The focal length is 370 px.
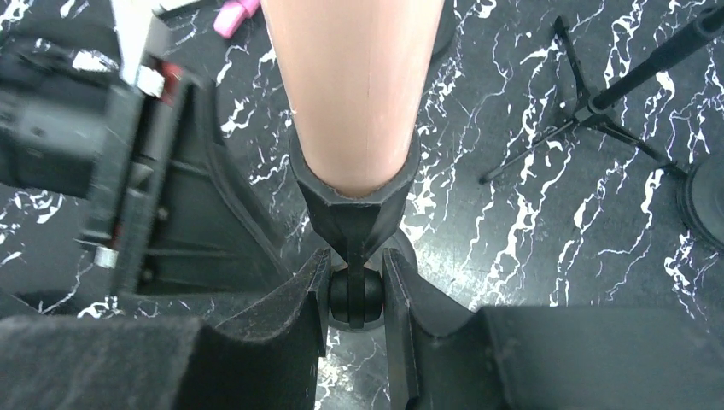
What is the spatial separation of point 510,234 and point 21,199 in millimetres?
501

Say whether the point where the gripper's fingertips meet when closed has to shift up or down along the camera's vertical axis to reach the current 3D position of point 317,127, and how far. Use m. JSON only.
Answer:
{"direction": "up", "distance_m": 0.038}

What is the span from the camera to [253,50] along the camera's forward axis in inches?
16.11

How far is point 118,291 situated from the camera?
157mm

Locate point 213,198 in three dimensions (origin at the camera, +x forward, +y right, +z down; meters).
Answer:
(0.170, -0.069, -0.005)

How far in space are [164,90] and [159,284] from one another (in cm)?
8.7

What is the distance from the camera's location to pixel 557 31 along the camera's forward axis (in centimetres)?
41.4

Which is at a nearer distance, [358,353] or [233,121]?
[358,353]

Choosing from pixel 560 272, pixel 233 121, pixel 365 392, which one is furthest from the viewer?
pixel 233 121

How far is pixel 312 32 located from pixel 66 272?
1.378ft

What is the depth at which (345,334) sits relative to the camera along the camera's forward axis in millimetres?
355

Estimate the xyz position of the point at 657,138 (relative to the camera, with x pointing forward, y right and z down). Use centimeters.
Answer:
(39.5, 31.9, -7.6)

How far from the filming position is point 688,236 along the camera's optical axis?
37.5cm

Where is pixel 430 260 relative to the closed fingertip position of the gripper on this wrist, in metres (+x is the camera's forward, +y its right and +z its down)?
(0.219, 0.069, 0.033)

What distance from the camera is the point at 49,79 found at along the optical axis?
162 millimetres

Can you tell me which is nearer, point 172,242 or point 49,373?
point 49,373

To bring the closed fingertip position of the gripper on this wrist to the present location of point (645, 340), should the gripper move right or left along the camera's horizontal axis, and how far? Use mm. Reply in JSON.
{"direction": "right", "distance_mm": 27}

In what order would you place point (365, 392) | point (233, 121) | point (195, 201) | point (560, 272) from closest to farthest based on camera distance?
point (195, 201) → point (365, 392) → point (560, 272) → point (233, 121)

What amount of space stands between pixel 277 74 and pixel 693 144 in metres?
0.457

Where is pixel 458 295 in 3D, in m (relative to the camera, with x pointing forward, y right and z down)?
(0.362, 0.094, 0.085)

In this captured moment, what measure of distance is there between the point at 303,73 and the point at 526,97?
388mm

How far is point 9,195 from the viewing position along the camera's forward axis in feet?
1.234

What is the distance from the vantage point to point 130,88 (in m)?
0.147

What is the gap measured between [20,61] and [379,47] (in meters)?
0.181

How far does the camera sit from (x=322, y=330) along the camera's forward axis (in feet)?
0.357

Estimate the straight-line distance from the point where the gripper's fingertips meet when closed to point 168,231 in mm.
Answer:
89
